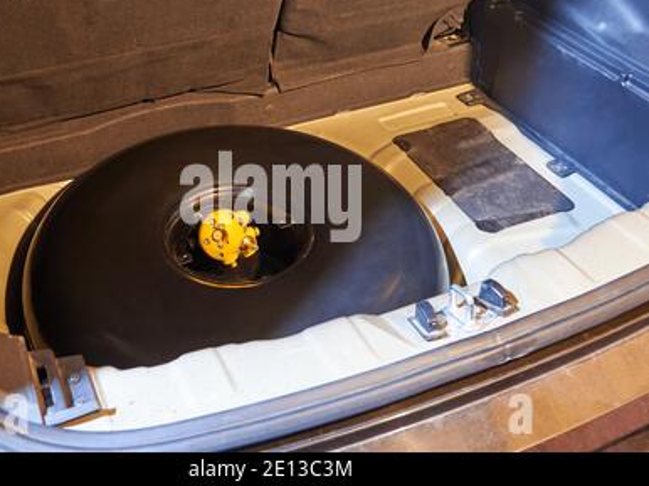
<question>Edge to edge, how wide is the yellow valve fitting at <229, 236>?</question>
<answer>I'd estimate 0.3 feet.</answer>
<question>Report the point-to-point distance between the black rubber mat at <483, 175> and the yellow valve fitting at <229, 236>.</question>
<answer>Best guess: 1.6 feet.</answer>
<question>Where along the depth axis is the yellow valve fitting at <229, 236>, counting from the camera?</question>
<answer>That's 5.5 feet.</answer>
